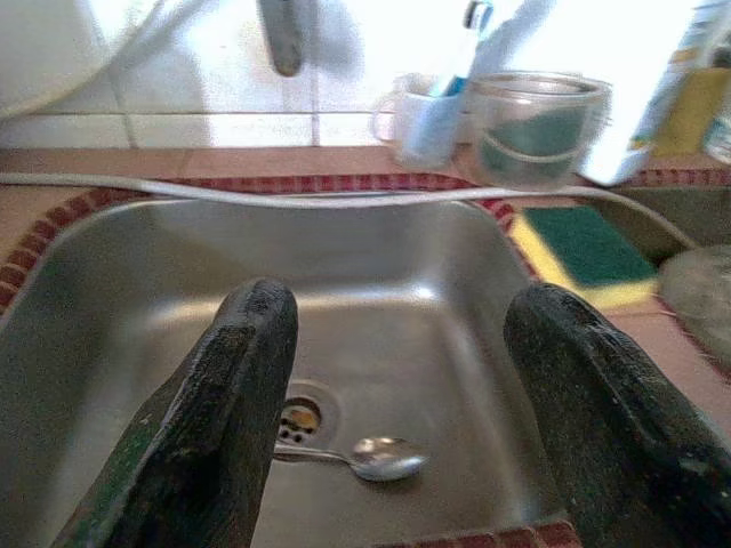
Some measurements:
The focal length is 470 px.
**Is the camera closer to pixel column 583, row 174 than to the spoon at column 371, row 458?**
Nope

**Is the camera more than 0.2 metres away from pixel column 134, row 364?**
Yep

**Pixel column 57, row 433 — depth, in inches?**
About 13.4 inches

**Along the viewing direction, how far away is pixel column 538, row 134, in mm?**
About 393 millimetres

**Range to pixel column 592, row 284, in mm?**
About 321 millimetres

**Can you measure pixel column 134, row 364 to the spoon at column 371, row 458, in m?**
About 0.244 metres

